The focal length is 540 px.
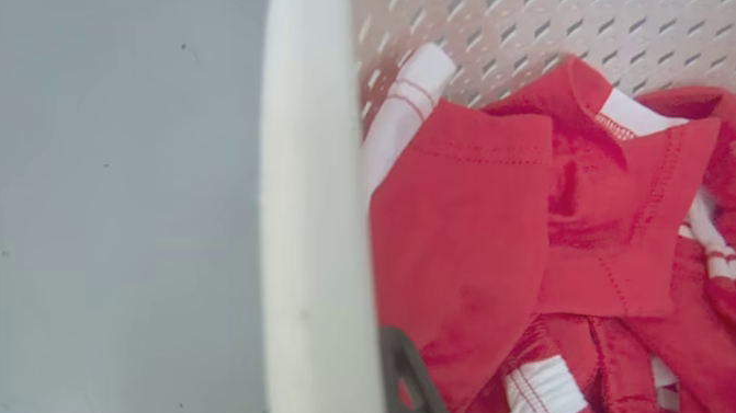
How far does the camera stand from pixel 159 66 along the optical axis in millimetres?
249

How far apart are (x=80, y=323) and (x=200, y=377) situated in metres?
0.050

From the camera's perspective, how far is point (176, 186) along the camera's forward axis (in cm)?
23.0

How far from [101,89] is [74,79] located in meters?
0.012

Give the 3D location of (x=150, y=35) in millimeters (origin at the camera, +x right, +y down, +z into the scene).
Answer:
(-97, -75, 254)

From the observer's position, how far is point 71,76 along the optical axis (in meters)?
0.238

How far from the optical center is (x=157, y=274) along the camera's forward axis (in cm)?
21.4

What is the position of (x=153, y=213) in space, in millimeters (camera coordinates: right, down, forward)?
(-89, 3, 223)

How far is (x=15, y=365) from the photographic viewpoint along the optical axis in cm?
18.7

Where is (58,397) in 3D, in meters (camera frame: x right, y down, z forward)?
(-0.114, 0.070, 0.186)

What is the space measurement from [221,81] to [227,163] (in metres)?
0.040

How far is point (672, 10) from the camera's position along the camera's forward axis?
0.699ft

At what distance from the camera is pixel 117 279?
20.9 cm

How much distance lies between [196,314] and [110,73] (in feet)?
0.371

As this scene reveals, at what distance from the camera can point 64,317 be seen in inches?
7.81

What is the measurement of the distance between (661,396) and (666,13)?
5.56 inches

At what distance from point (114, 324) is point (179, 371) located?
3.1 centimetres

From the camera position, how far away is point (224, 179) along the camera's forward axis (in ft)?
0.773
